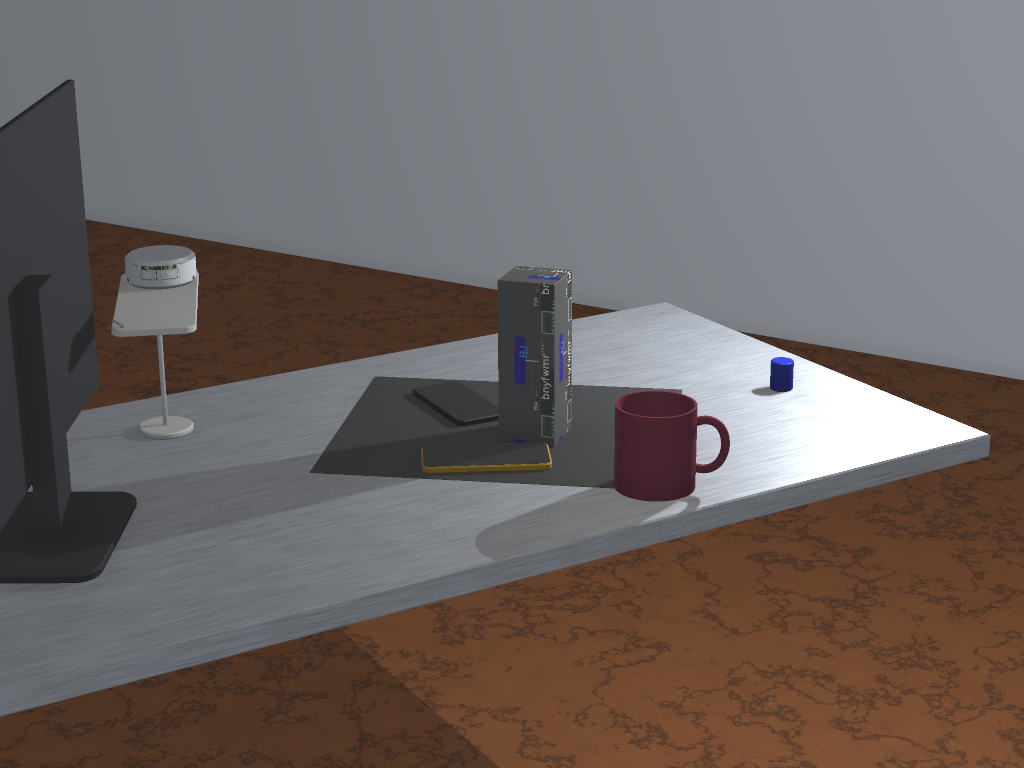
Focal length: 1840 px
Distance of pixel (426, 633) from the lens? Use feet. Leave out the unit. 11
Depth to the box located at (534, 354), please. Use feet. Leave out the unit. 7
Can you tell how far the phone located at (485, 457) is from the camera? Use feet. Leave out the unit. 7
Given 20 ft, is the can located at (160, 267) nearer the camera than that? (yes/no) Yes
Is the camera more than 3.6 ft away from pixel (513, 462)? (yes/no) Yes
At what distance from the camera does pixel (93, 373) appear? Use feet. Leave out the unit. 7
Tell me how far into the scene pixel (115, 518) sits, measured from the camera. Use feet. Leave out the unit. 6
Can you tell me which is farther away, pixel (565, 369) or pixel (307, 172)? pixel (307, 172)
